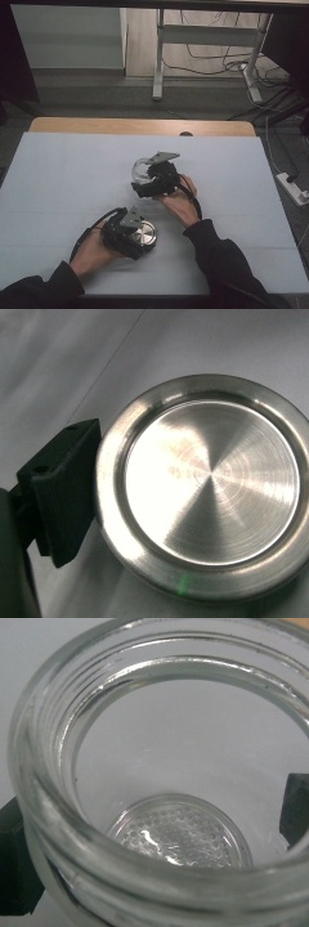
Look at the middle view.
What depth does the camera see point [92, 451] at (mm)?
84 millimeters
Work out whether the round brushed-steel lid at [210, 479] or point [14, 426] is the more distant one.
point [14, 426]
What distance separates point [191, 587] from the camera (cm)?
6.8 centimeters
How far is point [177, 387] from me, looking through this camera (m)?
0.087 meters
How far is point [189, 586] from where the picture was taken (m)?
0.068 meters
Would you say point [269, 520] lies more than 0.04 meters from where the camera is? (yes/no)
yes
